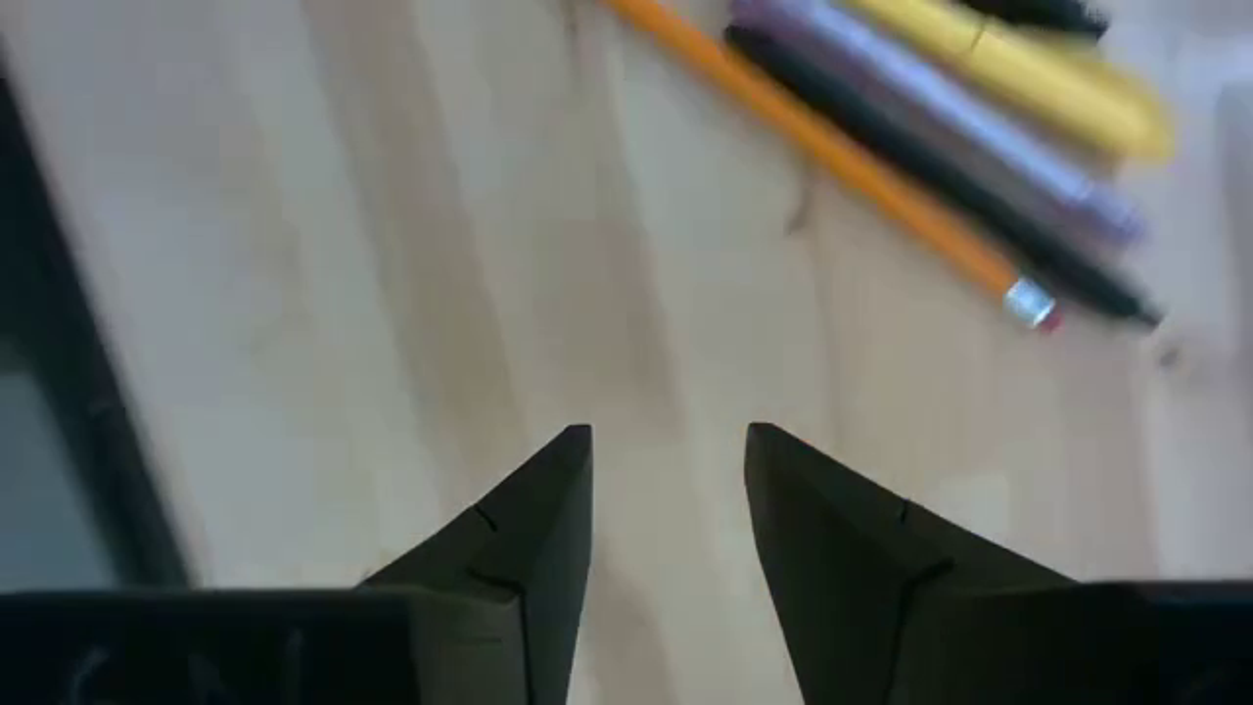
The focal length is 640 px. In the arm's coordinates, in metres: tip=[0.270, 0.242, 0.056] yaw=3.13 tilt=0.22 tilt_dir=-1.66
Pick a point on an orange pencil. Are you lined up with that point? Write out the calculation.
Orange pencil: at (850, 163)
Where the gripper would land: (656, 384)
Error right in the picture: about 0.050 m
Error up in the picture: about 0.061 m
Picture right, in the arm's axes = (cos(yaw), sin(yaw)) = (cos(3.13), sin(3.13)) = (-1.000, 0.012)
Picture up, in the arm's axes = (-sin(yaw), cos(yaw)) = (-0.012, -1.000)
Move = error right * picture right + error up * picture up = 0.050 * (-1.000, 0.012) + 0.061 * (-0.012, -1.000) = (-0.051, -0.060) m
Goal = tip + move = (0.270, 0.242) + (-0.051, -0.060) = (0.219, 0.182) m
Distance to move = sqrt((-0.051)^2 + (-0.060)^2) = 0.079 m
Lined up (within 0.02 m)? 0.079 >= 0.02, so no
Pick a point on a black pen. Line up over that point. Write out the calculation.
Black pen: at (1038, 247)
Where the gripper would land: (656, 384)
Error right in the picture: about 0.105 m
Error up in the picture: about 0.039 m
Picture right, in the arm's axes = (cos(yaw), sin(yaw)) = (cos(3.13), sin(3.13)) = (-1.000, 0.012)
Picture up, in the arm's axes = (-sin(yaw), cos(yaw)) = (-0.012, -1.000)
Move = error right * picture right + error up * picture up = 0.105 * (-1.000, 0.012) + 0.039 * (-0.012, -1.000) = (-0.105, -0.038) m
Goal = tip + move = (0.270, 0.242) + (-0.105, -0.038) = (0.165, 0.204) m
Distance to move = sqrt((-0.105)^2 + (-0.038)^2) = 0.112 m
Lined up already (within 0.02 m)? 0.112 >= 0.02, so no
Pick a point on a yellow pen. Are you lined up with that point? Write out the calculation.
Yellow pen: at (1085, 96)
Where the gripper would land: (656, 384)
Error right in the picture: about 0.111 m
Error up in the picture: about 0.078 m
Picture right, in the arm's axes = (cos(yaw), sin(yaw)) = (cos(3.13), sin(3.13)) = (-1.000, 0.012)
Picture up, in the arm's axes = (-sin(yaw), cos(yaw)) = (-0.012, -1.000)
Move = error right * picture right + error up * picture up = 0.111 * (-1.000, 0.012) + 0.078 * (-0.012, -1.000) = (-0.112, -0.077) m
Goal = tip + move = (0.270, 0.242) + (-0.112, -0.077) = (0.158, 0.165) m
Distance to move = sqrt((-0.112)^2 + (-0.077)^2) = 0.136 m
Lined up (within 0.02 m)? 0.136 >= 0.02, so no
